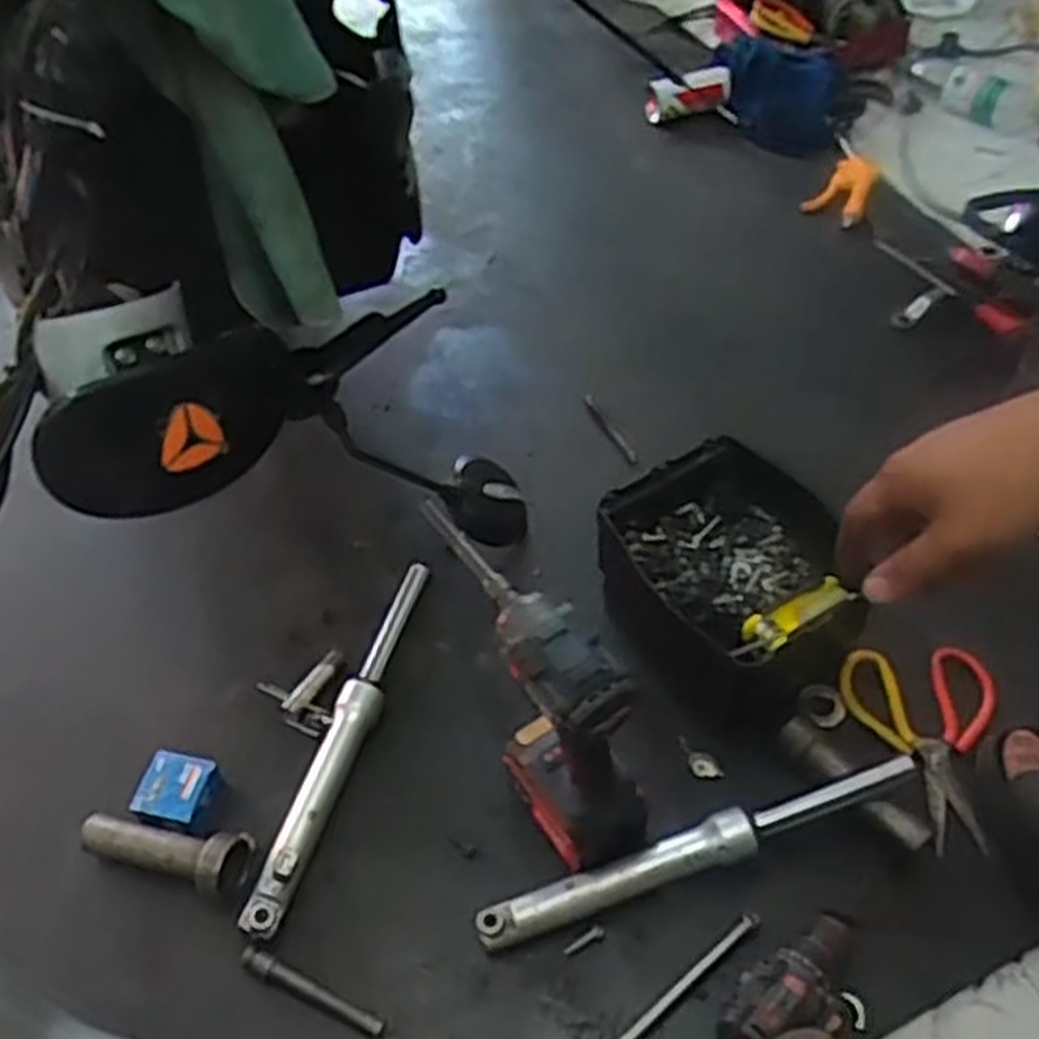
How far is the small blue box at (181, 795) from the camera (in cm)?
94.8
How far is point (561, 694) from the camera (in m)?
0.82
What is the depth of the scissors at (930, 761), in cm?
93.9
